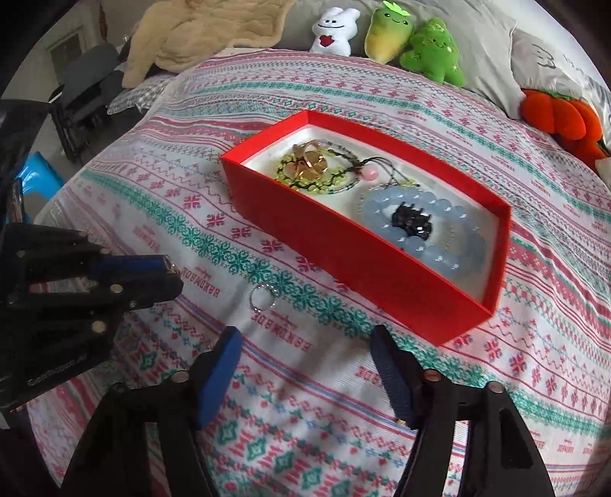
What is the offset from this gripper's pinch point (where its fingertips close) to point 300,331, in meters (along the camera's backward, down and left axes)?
(-0.004, 0.000, 0.004)

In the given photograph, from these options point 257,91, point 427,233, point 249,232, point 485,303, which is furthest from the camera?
point 257,91

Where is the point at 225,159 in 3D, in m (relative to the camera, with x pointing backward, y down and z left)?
(-0.134, -0.070, 0.052)

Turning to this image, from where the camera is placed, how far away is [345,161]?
0.512ft

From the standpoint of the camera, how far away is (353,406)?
10.9cm

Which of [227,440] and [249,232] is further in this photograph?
[249,232]

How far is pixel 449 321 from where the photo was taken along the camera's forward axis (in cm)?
9.9

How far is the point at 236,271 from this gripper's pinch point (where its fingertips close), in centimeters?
6.4

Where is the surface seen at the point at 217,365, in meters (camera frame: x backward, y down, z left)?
(-0.080, 0.037, 0.034)

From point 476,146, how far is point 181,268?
1.183 feet

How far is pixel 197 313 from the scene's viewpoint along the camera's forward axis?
140 millimetres

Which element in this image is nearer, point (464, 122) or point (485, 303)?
point (485, 303)

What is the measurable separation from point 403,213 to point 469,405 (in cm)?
9.7

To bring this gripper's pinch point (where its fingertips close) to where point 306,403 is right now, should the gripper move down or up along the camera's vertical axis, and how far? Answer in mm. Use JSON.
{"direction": "down", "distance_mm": 36}

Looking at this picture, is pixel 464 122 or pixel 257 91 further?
pixel 257 91

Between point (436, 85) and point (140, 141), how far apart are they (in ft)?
1.536

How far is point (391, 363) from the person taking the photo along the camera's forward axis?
8.5 cm

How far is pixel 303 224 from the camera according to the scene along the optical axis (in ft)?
0.425

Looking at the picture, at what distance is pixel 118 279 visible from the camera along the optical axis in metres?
0.095

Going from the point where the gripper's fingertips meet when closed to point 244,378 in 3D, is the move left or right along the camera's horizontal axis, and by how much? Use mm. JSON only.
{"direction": "left", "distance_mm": 36}

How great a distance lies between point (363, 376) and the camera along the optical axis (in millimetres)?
117

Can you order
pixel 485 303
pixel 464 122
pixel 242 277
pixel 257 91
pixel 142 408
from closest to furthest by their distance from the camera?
pixel 142 408, pixel 485 303, pixel 242 277, pixel 464 122, pixel 257 91

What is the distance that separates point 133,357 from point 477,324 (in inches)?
7.81

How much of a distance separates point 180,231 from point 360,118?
0.219 meters

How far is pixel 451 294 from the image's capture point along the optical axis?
8.7 centimetres

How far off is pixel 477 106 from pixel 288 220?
39.1cm

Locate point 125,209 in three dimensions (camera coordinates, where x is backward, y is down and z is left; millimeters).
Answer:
(-174, -58, 176)
